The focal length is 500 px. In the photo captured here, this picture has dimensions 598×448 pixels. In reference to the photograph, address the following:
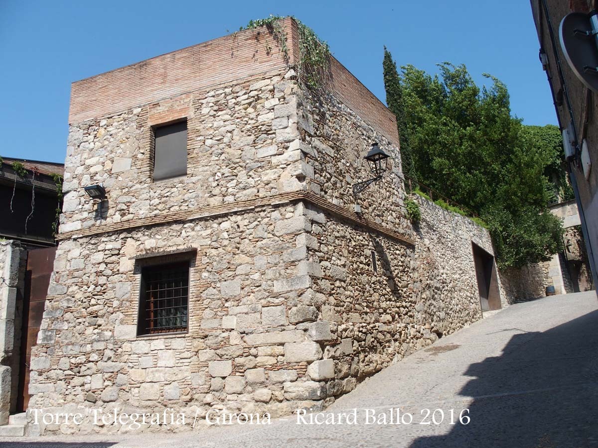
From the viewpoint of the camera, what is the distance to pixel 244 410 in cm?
714

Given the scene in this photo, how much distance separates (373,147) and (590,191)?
11.7 ft

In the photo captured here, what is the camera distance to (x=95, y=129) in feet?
31.4

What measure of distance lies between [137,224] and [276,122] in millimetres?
2974

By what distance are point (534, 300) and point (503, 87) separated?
35.2 feet

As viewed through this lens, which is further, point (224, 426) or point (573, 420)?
point (224, 426)

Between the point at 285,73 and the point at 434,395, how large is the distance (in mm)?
5488

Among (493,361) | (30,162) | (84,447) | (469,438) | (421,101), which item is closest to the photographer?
(469,438)

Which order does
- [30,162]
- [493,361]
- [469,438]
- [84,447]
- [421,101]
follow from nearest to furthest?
1. [469,438]
2. [84,447]
3. [493,361]
4. [30,162]
5. [421,101]

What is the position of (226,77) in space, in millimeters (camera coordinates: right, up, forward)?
(-1270, 2562, 8758)

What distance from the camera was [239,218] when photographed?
26.3ft

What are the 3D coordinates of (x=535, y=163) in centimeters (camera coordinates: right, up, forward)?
(1048, 271, 2216)

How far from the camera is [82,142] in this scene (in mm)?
9625

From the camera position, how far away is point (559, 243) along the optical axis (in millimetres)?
19781

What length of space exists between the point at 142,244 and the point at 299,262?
2909 mm

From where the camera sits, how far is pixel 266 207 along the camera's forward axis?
310 inches

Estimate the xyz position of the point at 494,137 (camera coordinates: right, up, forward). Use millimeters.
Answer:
(8704, 3870, 22250)

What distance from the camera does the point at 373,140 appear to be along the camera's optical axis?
35.3ft

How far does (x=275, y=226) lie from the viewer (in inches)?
305

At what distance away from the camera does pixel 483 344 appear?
9.79 metres

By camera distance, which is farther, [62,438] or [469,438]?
[62,438]

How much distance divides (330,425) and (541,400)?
2.46 metres
